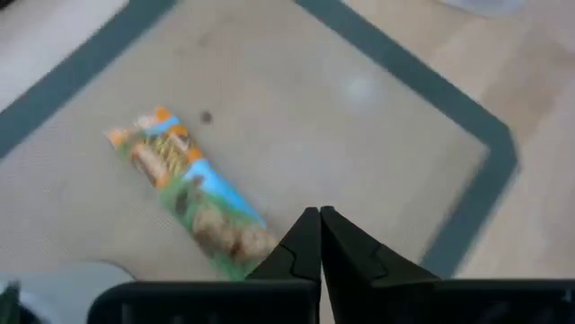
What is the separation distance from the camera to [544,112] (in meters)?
0.224

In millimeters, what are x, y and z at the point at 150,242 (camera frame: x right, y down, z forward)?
(-86, 48, 177)

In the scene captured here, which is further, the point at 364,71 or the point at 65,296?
the point at 364,71

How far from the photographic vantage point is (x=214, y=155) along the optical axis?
19.3 cm

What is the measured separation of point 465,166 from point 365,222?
8.7 cm

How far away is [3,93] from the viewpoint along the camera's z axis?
0.189m

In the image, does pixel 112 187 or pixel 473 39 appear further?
pixel 473 39

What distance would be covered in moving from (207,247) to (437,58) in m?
0.217

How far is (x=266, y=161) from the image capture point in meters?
0.195

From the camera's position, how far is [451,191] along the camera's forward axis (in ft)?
0.664

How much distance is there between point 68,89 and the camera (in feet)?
0.634

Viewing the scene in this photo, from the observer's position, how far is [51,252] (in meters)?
0.171

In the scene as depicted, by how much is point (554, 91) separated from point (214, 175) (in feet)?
0.882

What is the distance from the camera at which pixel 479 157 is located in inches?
8.27

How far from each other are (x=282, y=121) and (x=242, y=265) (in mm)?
98

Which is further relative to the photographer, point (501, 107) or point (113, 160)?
point (501, 107)

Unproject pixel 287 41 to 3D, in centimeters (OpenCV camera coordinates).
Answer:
(-0.2, -9.2, 21.7)

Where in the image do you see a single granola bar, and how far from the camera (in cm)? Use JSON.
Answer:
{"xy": [190, 191], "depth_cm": 16.7}
